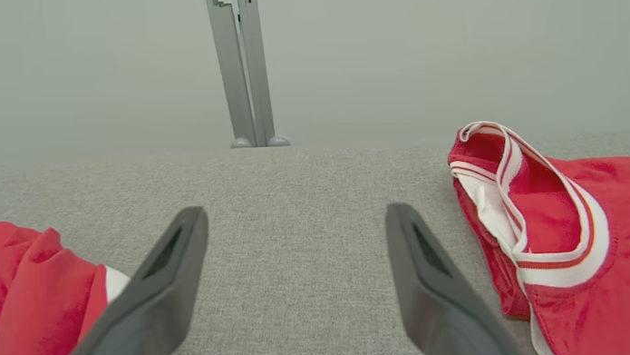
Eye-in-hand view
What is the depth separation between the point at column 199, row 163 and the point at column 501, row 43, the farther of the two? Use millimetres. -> It's 239 millimeters deeper.
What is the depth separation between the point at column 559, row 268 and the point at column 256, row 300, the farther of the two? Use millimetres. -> It's 41 millimeters deeper.
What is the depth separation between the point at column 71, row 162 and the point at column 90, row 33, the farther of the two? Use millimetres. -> It's 230 millimeters deeper.
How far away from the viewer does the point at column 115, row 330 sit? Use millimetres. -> 69 millimeters, roughly.
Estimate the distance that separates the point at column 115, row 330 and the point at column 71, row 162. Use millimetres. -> About 487 millimeters.
